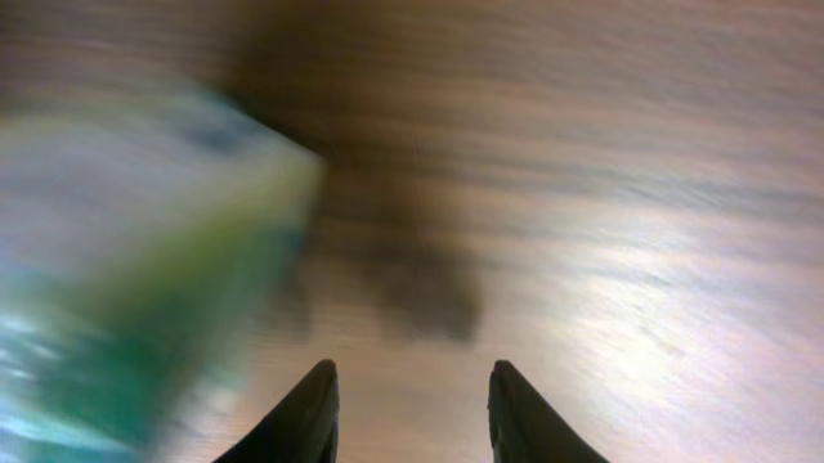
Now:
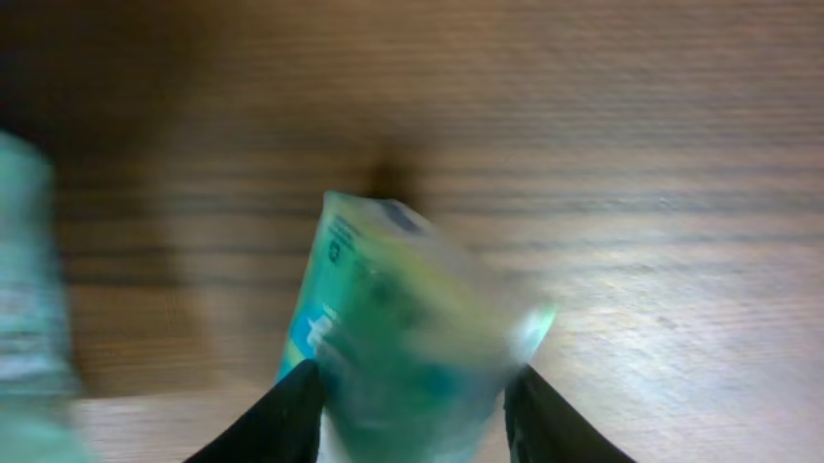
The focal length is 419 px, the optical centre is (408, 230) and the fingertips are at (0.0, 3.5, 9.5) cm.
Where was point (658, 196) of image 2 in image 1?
[696, 188]
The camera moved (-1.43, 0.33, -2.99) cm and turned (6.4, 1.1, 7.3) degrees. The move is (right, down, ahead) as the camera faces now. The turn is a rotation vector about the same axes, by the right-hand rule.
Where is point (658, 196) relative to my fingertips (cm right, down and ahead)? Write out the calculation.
Match in image 1: (696, 188)
Lens distortion: small
Corrected for the turn = (696, 188) rotated by (-6.4, -1.1, -7.3) degrees = (677, 200)
Disparity in x = 677 - 658 = 19 px
Pixels from centre = 677 - 408 = 269 px
Depth = (focal length · move right - pixels from centre · move ahead) / disparity = (419 · (-1.43) - 269 · (-2.99)) / 19 = (-599.17 - (-804.31)) / 19 = 205.14 / 19 = 10.8 cm
Right of the camera = (x - centre x) · depth / focal length = (658 - 408) · 10.8 / 419 = 6.4 cm
Down from the camera = (y - centre y) · depth / focal length = (196 - 230) · 10.8 / 419 = -0.9 cm
From the fingertips = (right, down, depth) - fingertips = (6.4, -0.9, 10.8) - (0.0, 3.5, 9.5) = (6.4, -4.4, 1.3) cm
If I closed now, would that point be between the fingertips? no
